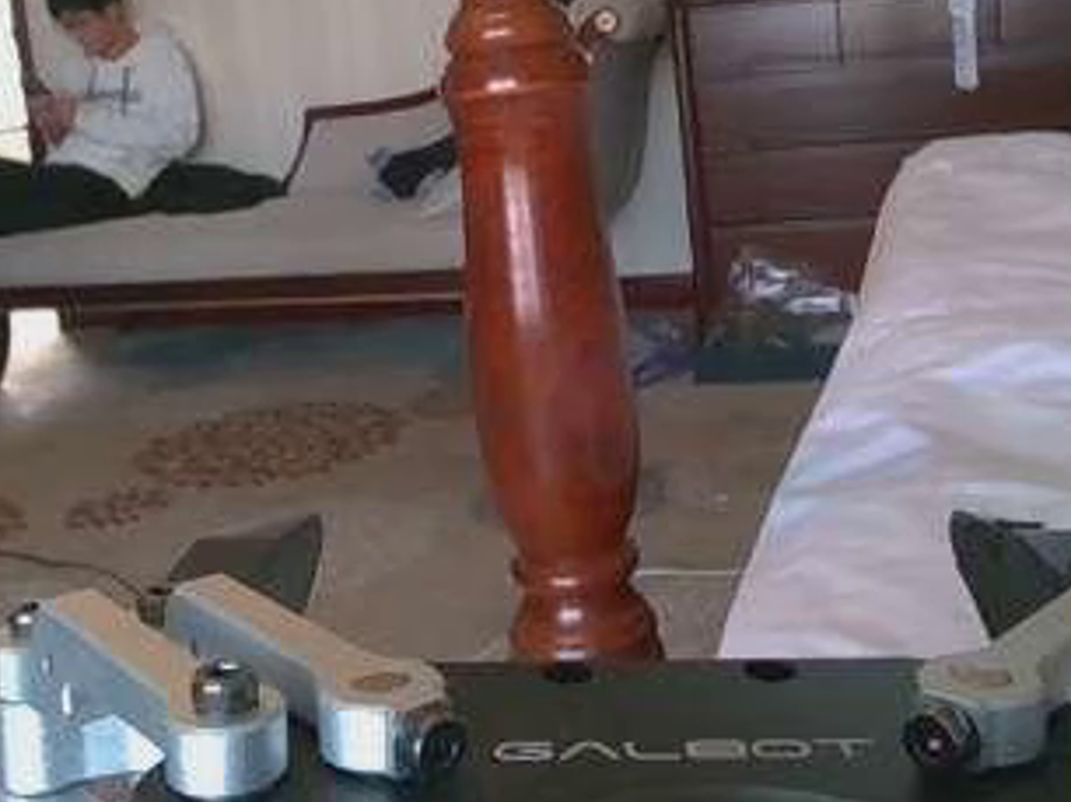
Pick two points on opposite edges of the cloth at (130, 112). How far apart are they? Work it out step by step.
Actual size ≈ 34.0 cm
Edge pixels: (78, 112), (197, 112)
Size in the image = 197 - 78 = 119 px
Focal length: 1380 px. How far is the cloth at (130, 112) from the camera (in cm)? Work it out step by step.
Distance from the camera = focal length * actual size / size in the image = 1380 * 34.0 / 119 = 394.3 cm
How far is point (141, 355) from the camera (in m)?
3.93
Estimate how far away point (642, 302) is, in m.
3.95
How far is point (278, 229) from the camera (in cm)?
351.8
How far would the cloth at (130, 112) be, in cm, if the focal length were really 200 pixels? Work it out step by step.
Distance from the camera = focal length * actual size / size in the image = 200 * 34.0 / 119 = 57.1 cm
